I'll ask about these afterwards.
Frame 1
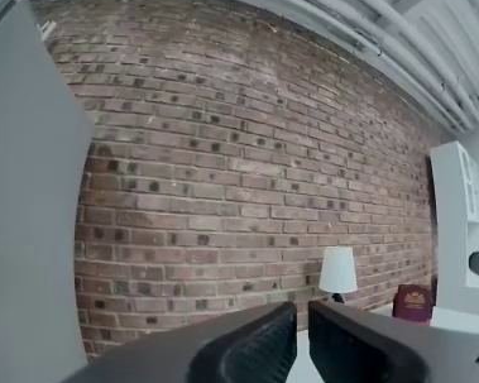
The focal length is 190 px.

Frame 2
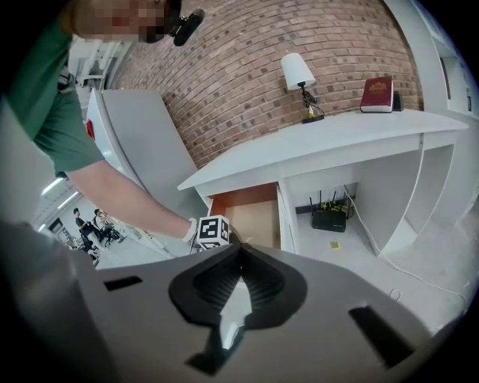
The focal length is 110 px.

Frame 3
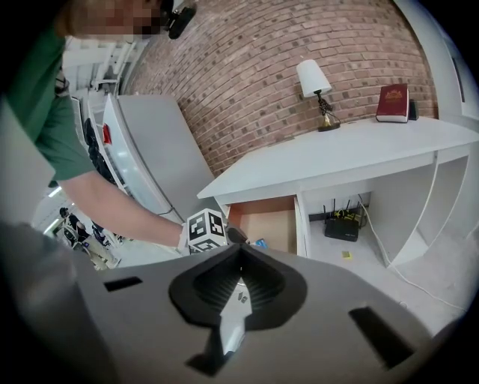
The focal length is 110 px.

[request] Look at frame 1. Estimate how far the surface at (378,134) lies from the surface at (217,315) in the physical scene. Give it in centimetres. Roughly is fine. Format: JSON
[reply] {"answer_cm": 138}
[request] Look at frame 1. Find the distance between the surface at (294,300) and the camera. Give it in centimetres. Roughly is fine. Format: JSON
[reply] {"answer_cm": 71}
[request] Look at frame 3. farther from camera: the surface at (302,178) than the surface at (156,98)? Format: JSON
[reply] {"answer": false}
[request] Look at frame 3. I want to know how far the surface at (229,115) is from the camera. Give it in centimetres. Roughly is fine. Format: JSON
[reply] {"answer_cm": 77}
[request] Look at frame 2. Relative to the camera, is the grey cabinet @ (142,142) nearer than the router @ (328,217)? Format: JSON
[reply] {"answer": true}
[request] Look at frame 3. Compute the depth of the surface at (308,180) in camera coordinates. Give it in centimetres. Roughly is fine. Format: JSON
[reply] {"answer_cm": 28}
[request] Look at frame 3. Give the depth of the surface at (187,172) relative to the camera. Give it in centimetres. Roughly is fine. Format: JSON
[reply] {"answer_cm": 80}
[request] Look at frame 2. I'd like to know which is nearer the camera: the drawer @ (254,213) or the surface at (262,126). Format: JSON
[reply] {"answer": "drawer @ (254,213)"}
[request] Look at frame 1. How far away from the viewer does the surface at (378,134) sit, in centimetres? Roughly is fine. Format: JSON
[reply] {"answer_cm": 102}
